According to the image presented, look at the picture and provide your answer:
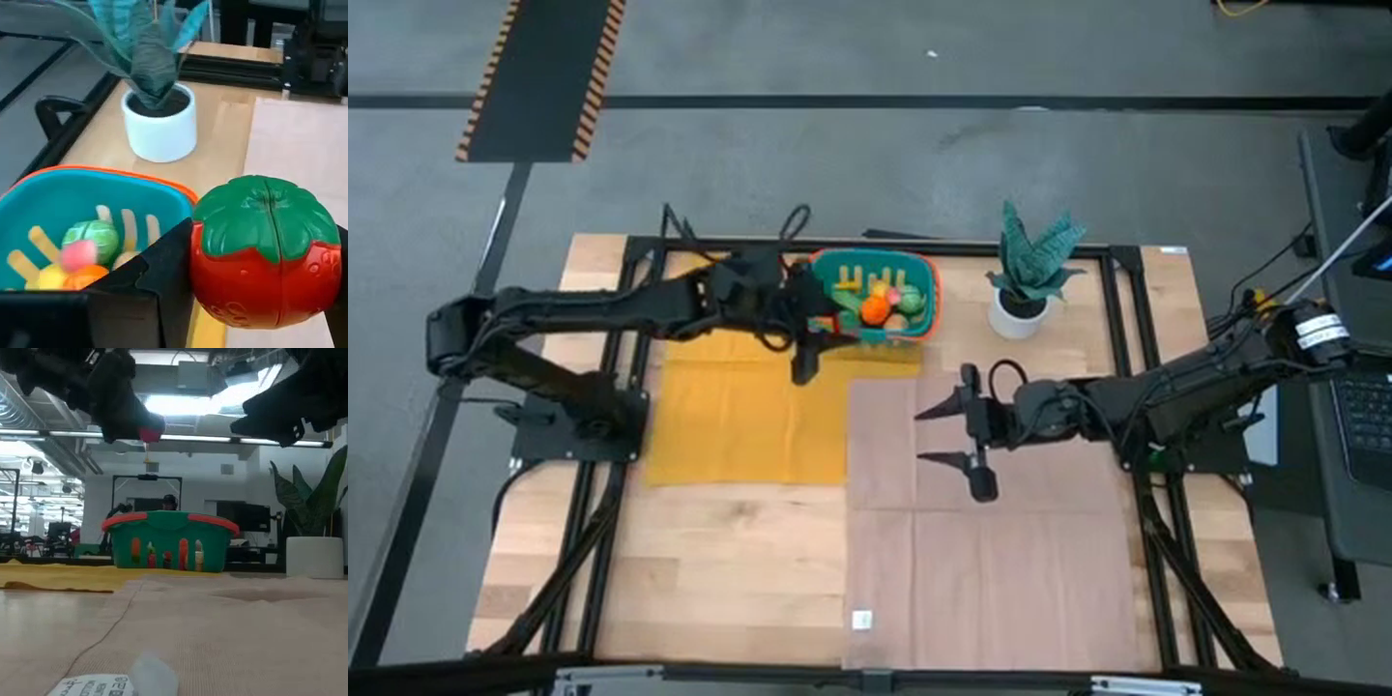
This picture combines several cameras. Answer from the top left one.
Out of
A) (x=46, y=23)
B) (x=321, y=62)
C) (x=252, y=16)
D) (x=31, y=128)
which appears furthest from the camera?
(x=46, y=23)

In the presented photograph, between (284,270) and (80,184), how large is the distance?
0.891 feet

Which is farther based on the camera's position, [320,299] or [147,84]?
[147,84]

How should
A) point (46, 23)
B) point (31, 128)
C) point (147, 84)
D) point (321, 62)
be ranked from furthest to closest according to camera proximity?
1. point (46, 23)
2. point (31, 128)
3. point (321, 62)
4. point (147, 84)

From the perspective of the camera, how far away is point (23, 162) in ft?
5.719

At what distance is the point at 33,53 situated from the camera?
2.567 meters

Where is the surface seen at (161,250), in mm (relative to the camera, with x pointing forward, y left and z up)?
(78, 3, -19)

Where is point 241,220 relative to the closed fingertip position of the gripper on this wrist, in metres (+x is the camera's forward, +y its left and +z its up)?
(-0.028, 0.012, 0.009)

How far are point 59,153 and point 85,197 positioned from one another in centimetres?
15.7

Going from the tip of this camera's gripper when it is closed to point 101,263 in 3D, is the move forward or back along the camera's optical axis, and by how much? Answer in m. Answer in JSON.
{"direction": "forward", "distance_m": 0.191}

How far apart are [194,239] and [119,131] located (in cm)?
42.8

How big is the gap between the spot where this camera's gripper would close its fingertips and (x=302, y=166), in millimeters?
347

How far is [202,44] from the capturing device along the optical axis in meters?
0.685

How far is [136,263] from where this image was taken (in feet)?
0.236

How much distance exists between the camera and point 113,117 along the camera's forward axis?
52.3 cm

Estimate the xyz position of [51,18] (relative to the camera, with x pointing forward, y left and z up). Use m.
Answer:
(2.965, 1.052, 1.363)

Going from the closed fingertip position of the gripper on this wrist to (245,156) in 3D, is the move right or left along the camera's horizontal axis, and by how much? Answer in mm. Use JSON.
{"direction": "right", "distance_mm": 74}

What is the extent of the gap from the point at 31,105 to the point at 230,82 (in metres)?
1.822

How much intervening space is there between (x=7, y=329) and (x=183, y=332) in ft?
0.167

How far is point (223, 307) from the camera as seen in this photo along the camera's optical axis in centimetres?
7.7

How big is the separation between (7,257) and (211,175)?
240 mm

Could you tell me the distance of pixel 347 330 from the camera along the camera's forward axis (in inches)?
2.77

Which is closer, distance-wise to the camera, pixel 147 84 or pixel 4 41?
pixel 147 84

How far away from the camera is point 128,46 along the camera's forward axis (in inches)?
13.28

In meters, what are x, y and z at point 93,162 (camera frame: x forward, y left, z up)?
(0.452, 0.107, 0.015)

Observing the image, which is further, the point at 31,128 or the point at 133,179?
the point at 31,128

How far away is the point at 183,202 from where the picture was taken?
0.895ft
